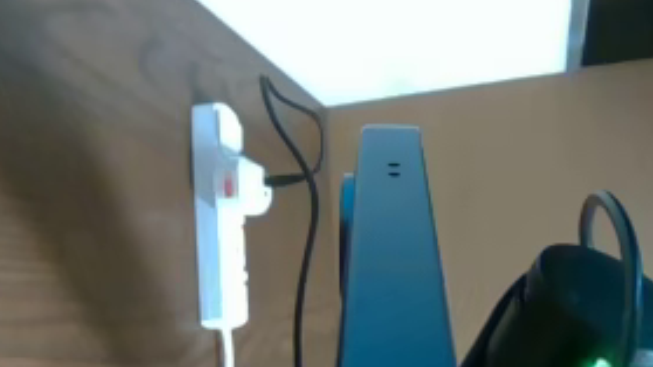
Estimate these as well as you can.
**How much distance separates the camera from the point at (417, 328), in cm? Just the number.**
9.1

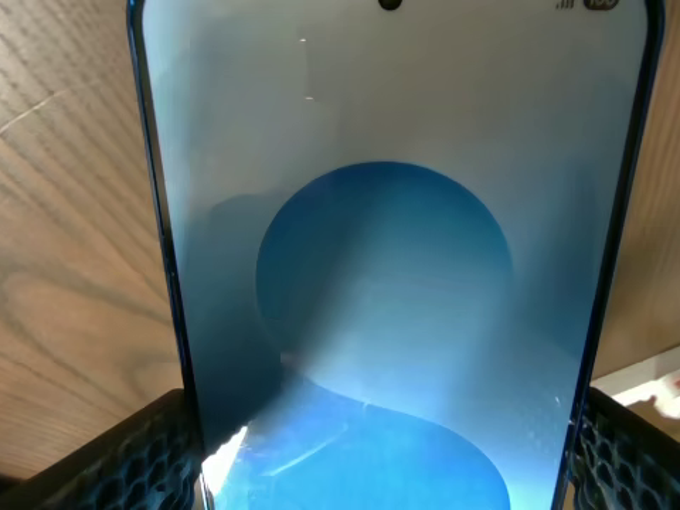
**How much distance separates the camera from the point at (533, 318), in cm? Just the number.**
7.8

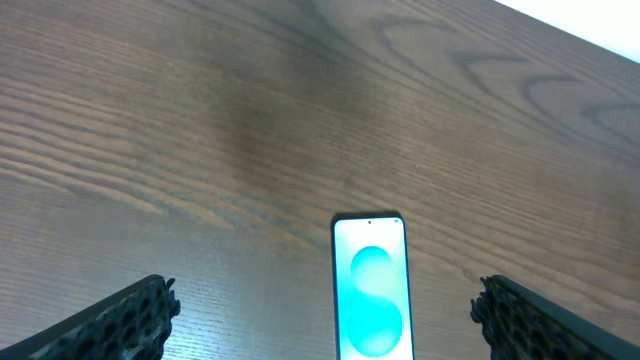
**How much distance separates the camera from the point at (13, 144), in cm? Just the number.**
26.3

